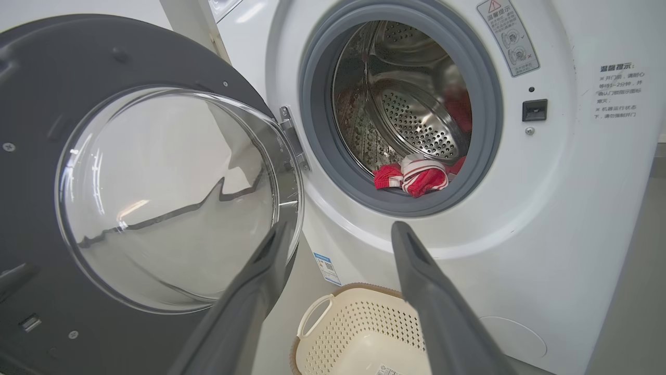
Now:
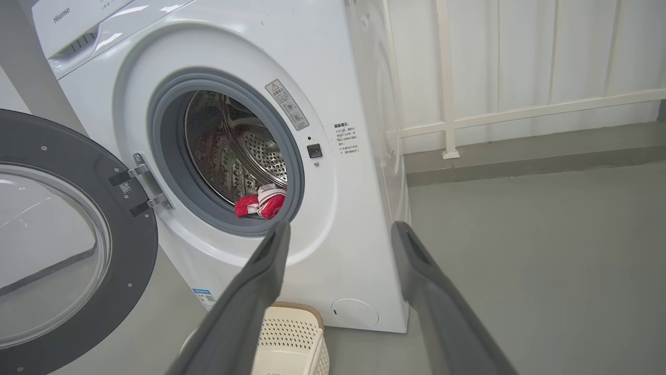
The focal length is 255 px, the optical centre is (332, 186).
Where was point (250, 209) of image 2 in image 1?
[391, 182]
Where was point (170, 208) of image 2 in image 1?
[308, 170]
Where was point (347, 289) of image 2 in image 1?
[516, 308]
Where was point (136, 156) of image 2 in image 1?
[283, 110]
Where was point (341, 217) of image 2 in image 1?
[552, 215]
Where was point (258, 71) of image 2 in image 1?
out of view
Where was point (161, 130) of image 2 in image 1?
[312, 79]
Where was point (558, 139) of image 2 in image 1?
out of view
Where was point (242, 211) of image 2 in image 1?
[382, 183]
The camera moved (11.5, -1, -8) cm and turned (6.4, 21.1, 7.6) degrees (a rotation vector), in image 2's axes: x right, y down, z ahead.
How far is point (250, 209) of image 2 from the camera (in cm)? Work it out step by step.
In image 1: (391, 182)
Lens distortion: small
With the camera's turn undone = (391, 182) rotated by (-6.4, -21.1, -7.6) degrees = (297, 209)
Parallax in x = 297 − 250 = 47 px
Pixels from centre = 297 − 332 = -35 px
Depth = (focal length × move right − pixels from centre × move ahead) ÷ parallax = (255 × 11.5 − (-35) × (-8)) ÷ 47 = (2932.5 − 280) ÷ 47 = 2652.5 ÷ 47 = 56.4 cm
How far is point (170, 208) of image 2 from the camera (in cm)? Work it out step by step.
In image 1: (308, 170)
Lens distortion: small
With the camera's turn undone = (308, 170) rotated by (-6.4, -21.1, -7.6) degrees = (205, 209)
Parallax in x = 205 − 170 = 35 px
Pixels from centre = 205 − 332 = -127 px
Depth = (focal length × move right − pixels from centre × move ahead) ÷ parallax = (255 × 11.5 − (-127) × (-8)) ÷ 35 = (2932.5 − 1016) ÷ 35 = 1916.5 ÷ 35 = 54.8 cm
